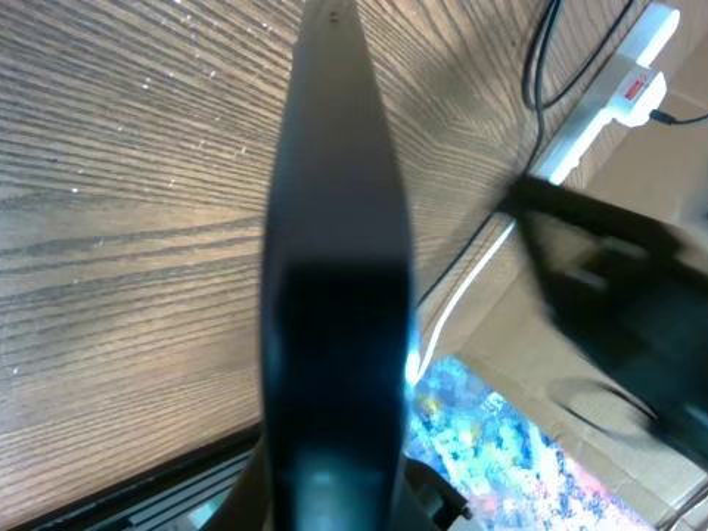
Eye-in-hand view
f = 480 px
### Check which of the spot at column 103, row 418 and the spot at column 503, row 52 is farther from the camera.
(a) the spot at column 503, row 52 (b) the spot at column 103, row 418
(a)

### Give me the range from the camera to the spot at column 373, row 345.
(a) 0.010 m (b) 0.005 m (c) 0.022 m (d) 0.047 m
(d)

### Has the spot at column 180, row 403 got more than 0.53 m of space between it and the camera?
(a) Yes (b) No
(b)

